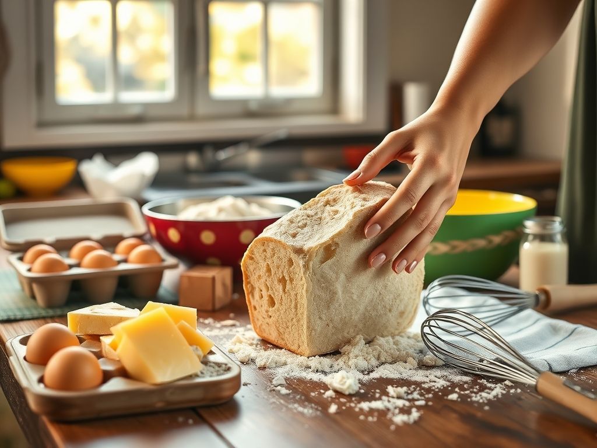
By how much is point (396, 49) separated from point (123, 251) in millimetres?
2300

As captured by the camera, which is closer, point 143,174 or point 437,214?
point 437,214

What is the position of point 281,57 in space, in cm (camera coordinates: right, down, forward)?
(-7, -70, 324)

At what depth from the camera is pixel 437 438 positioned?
0.77 m

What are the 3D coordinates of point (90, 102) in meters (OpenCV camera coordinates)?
(-0.80, -0.47, 2.96)

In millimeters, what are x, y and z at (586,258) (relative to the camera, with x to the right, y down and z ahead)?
(524, 63, 1395)

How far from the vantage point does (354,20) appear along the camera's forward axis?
3.16m

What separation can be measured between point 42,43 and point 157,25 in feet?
1.46

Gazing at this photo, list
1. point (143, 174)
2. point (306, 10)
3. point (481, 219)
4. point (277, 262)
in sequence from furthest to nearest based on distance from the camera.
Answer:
1. point (306, 10)
2. point (143, 174)
3. point (481, 219)
4. point (277, 262)

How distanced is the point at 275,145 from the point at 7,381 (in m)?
2.20

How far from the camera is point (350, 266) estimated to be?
1025 millimetres

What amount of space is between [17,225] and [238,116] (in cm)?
175

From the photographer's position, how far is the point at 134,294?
1.29m

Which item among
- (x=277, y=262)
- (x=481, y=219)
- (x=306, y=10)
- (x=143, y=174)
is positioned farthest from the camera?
(x=306, y=10)

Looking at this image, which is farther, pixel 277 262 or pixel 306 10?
pixel 306 10

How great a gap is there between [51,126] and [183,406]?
2.31m

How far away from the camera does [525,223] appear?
4.23ft

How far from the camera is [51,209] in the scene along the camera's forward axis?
5.23 ft

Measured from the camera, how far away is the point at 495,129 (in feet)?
11.3

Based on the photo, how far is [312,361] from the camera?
0.97 metres

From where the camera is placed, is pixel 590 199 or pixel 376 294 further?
pixel 590 199

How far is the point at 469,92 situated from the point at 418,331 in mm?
365

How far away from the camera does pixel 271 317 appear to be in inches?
41.3
